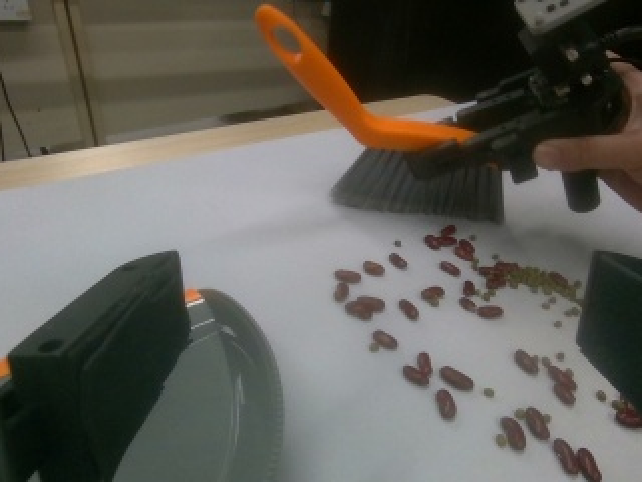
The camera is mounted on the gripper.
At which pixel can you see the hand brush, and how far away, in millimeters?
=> x=384, y=129, 305 millimetres
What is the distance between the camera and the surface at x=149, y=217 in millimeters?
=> Approx. 322 millimetres.
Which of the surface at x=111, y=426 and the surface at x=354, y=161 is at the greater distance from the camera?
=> The surface at x=354, y=161.
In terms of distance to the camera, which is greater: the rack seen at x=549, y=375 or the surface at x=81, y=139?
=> Not visible.
